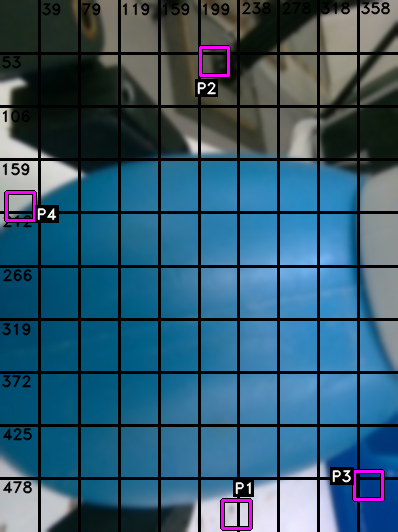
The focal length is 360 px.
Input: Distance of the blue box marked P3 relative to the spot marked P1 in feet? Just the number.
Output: 0.5
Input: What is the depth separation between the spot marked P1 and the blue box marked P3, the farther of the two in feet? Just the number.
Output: 0.2
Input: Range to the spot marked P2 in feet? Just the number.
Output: 5.3
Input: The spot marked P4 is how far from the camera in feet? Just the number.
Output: 0.6
